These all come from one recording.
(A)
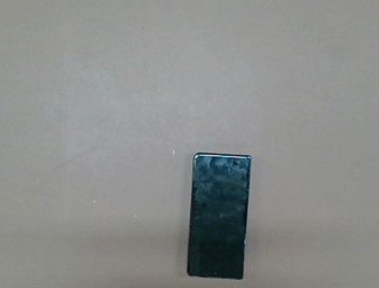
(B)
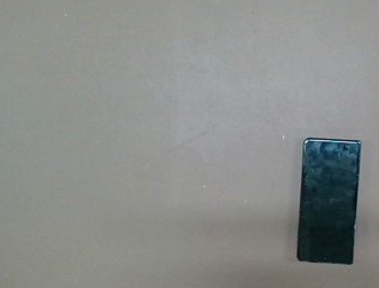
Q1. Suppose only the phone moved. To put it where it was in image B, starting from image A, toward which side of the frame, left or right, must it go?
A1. right

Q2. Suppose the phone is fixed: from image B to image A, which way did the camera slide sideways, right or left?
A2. right

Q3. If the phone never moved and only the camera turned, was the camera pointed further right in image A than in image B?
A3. yes

